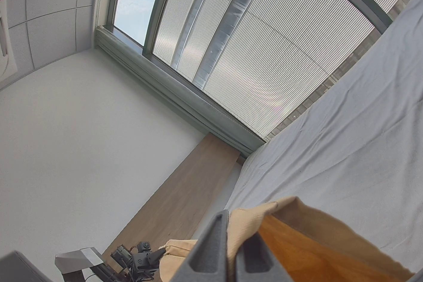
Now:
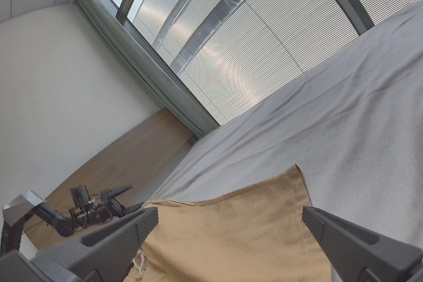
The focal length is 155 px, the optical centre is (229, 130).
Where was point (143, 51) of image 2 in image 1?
[179, 84]
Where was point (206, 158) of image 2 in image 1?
[270, 175]
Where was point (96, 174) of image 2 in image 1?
[161, 208]
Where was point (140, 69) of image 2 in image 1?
[180, 101]
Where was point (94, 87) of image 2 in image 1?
[139, 125]
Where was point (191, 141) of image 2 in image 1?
[241, 161]
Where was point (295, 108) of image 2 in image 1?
[350, 119]
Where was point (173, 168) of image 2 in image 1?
[230, 188]
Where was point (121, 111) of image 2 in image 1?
[170, 143]
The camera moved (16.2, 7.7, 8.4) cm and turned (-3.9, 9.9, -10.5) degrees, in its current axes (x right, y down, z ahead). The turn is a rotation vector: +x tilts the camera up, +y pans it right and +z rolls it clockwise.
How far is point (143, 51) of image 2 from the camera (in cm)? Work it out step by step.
In image 1: (179, 84)
Lens distortion: too large to triangulate
Depth by eye ≈ 121.9 cm
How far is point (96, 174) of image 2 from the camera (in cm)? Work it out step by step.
In image 1: (161, 208)
Lens distortion: too large to triangulate
Depth by eye ≈ 80.9 cm
